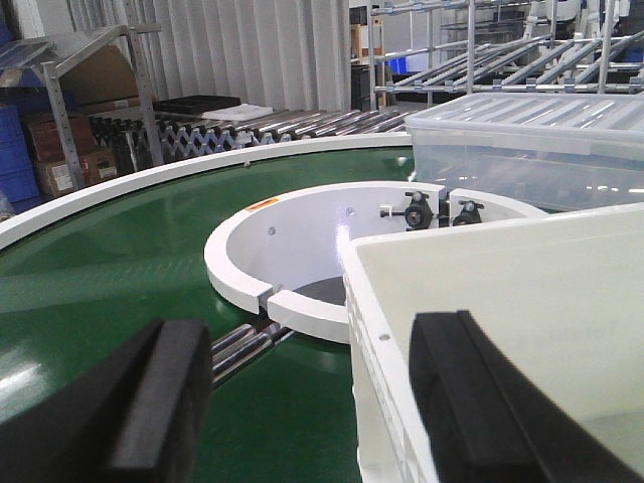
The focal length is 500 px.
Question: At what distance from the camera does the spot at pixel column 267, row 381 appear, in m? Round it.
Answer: Maybe 0.60m.

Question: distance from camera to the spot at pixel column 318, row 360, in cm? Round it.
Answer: It's 63cm away.

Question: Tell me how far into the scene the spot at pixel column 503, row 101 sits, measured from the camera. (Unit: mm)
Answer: 1297mm.

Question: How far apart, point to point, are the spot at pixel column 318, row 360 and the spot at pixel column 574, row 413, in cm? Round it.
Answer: Somewhere around 29cm.

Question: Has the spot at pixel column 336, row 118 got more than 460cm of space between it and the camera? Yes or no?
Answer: no

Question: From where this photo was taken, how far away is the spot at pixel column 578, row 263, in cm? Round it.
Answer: Its depth is about 44cm.

